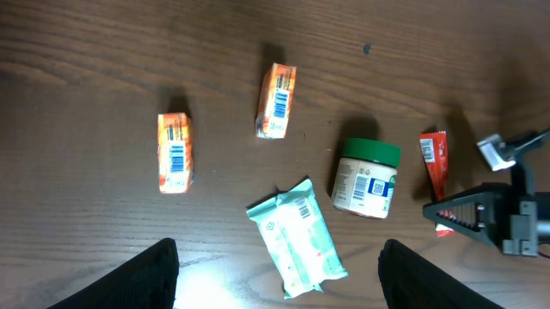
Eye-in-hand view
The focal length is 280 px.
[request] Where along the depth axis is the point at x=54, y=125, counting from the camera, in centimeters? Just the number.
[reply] 27.7
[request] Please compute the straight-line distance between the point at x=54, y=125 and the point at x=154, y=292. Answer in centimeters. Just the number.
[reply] 27.6
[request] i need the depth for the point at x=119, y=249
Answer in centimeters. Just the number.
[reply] 29.8
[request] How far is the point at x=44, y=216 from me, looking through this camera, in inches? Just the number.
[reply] 10.9
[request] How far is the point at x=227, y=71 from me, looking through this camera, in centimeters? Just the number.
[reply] 32.2
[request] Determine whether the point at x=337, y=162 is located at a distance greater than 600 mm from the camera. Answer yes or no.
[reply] No.
